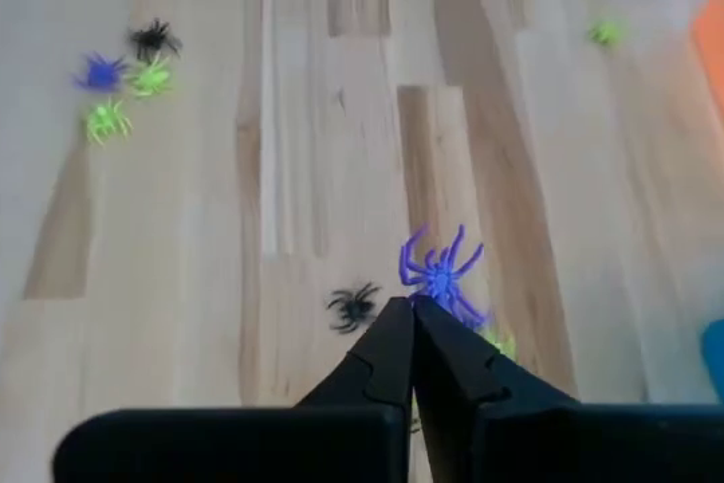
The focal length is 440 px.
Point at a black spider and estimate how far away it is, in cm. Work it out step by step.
Position in the image: (153, 38)
Edge pixels: (136, 47), (170, 35)
Span in pixels = √((170 - 136)² + (47 - 35)²) = 36 px
Physical span ≈ 2.3 cm
Depth = focal length · physical span / span in pixels = 440 · 2.3 / 36 = 28.1 cm
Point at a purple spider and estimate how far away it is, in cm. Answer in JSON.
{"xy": [102, 81], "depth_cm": 27.2}
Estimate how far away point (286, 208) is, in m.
0.260
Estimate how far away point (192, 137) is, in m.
0.268
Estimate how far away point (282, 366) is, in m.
0.235
